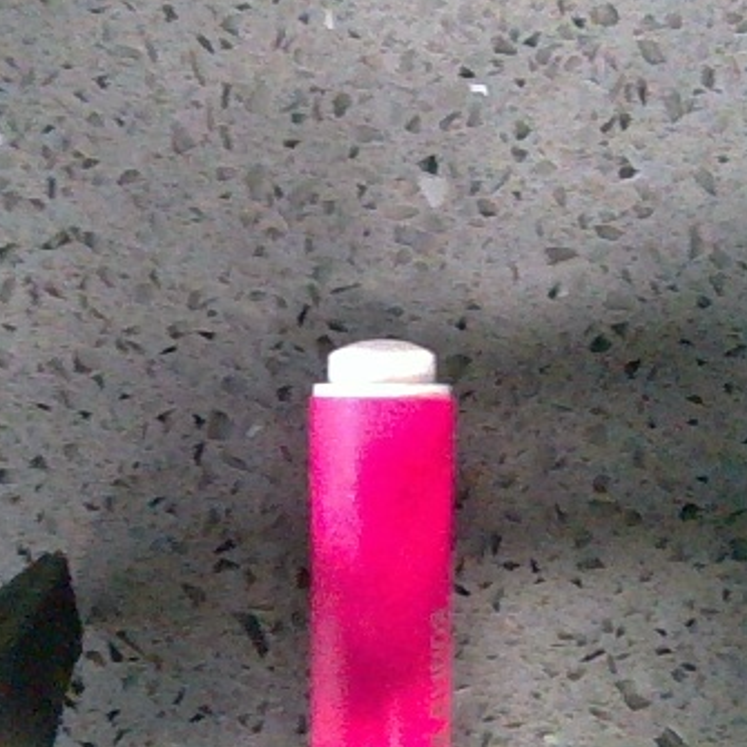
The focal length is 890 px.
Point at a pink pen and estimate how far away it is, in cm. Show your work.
Location: (382, 420)
Opposite edges: (312, 626), (448, 626)
Apparent span = 448 - 312 = 136 px
True span ~ 1.4 cm
Depth = focal length * true span / apparent span = 890 * 1.4 / 136 = 9.2 cm
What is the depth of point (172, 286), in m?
0.103
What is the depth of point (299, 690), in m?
0.103
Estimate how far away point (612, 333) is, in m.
0.101
